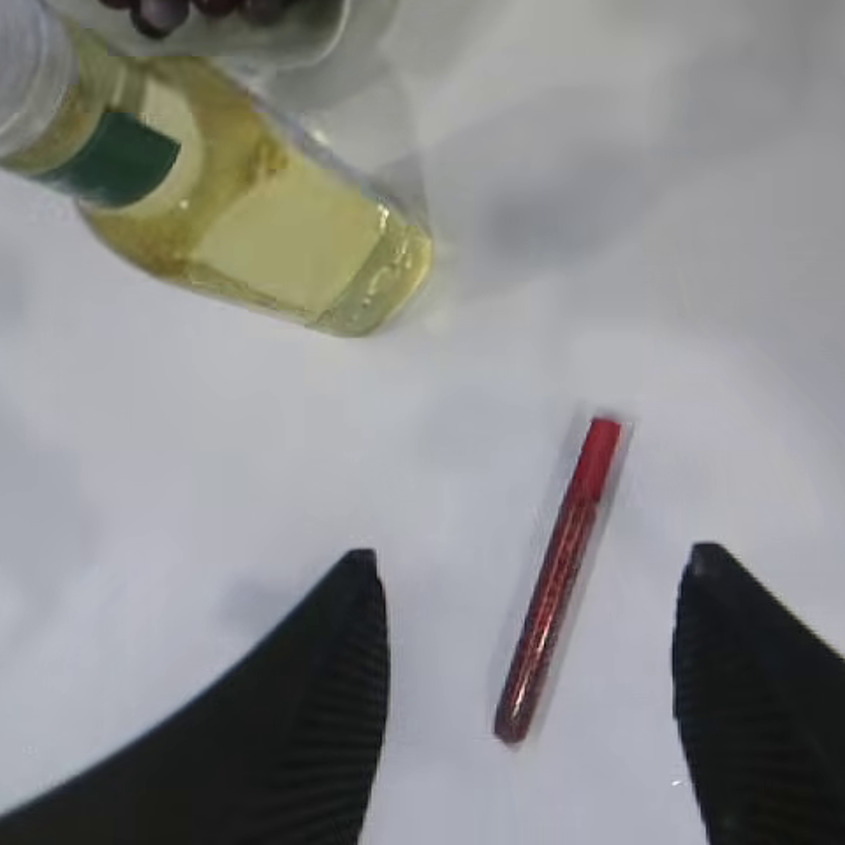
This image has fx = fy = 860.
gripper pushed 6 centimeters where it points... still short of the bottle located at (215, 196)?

yep

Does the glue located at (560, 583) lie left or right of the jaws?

right

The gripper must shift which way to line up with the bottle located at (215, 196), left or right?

left

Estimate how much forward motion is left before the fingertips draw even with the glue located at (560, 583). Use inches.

6.6 inches

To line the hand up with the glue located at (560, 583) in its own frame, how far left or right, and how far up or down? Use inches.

right 0.6 inches, then down 5.1 inches

